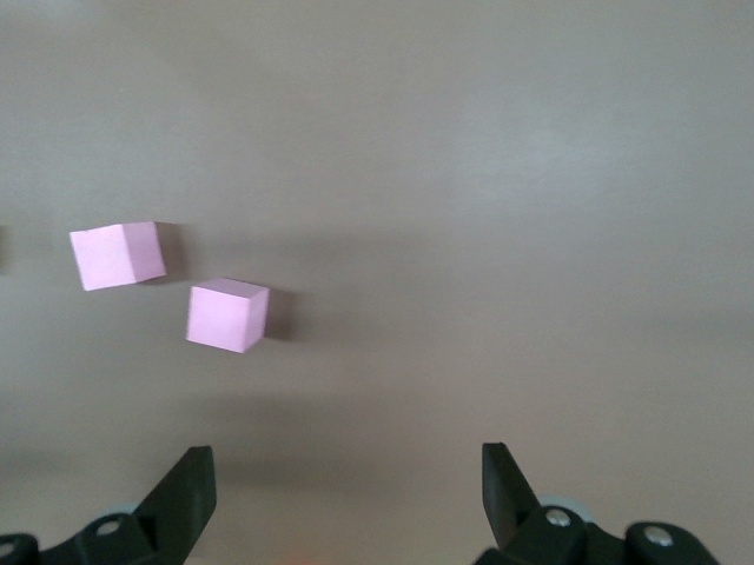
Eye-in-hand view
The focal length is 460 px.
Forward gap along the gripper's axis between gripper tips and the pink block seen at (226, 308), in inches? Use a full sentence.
The forward distance from the fingertips along the approach axis to the pink block seen at (226, 308) is 12.1 in.
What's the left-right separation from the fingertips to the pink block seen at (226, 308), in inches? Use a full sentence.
The horizontal offset in the image from the tool tip to the pink block seen at (226, 308) is 5.6 in to the left.
